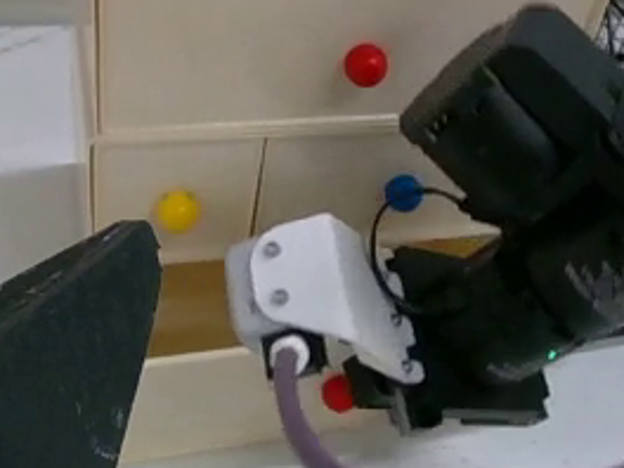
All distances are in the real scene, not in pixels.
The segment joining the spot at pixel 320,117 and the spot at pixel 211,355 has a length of 118 mm.
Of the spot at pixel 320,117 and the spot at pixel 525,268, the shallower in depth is the spot at pixel 525,268.
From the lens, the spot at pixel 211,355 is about 430 mm away.
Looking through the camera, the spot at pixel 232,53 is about 384 mm away.
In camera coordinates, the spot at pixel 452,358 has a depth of 385 mm.
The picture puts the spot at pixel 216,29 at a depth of 373 mm.
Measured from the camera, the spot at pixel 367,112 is 425 mm away.
